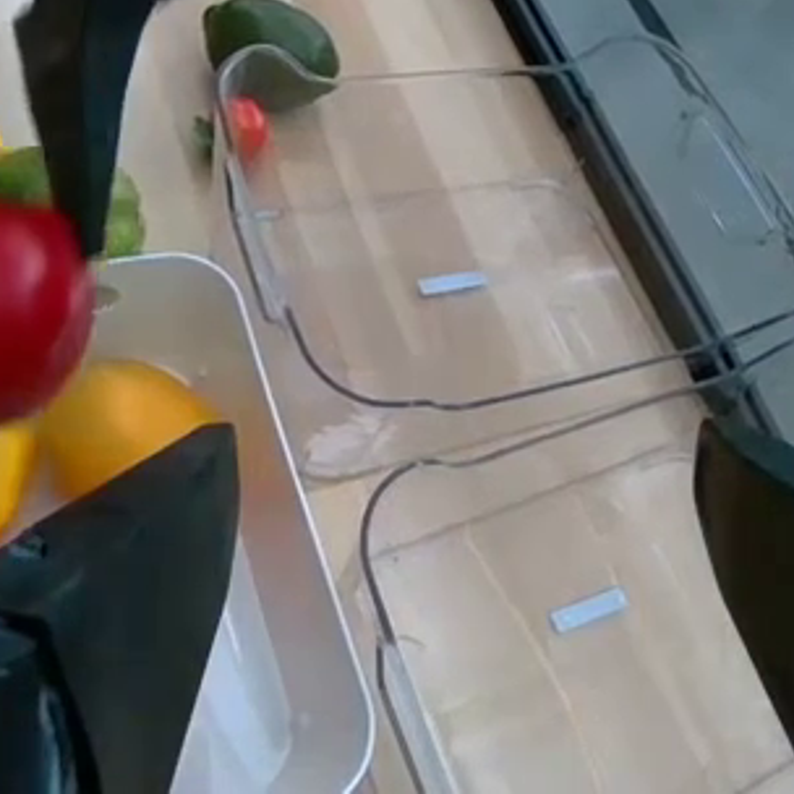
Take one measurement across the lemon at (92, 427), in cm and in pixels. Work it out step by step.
True span ≈ 5.5 cm
Endpoints: (46, 453), (177, 379)
Span in the image = √((177 − 46)² + (453 − 379)²) = 150 px
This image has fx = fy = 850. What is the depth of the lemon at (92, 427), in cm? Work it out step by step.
Distance from the camera = focal length × true span / span in the image = 850 × 5.5 / 150 = 31.2 cm
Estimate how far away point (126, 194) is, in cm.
36.3
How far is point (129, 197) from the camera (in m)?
0.364
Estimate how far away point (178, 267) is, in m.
0.321
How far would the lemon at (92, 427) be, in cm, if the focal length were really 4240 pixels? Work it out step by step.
Distance from the camera = focal length × true span / span in the image = 4240 × 5.5 / 150 = 155.5 cm
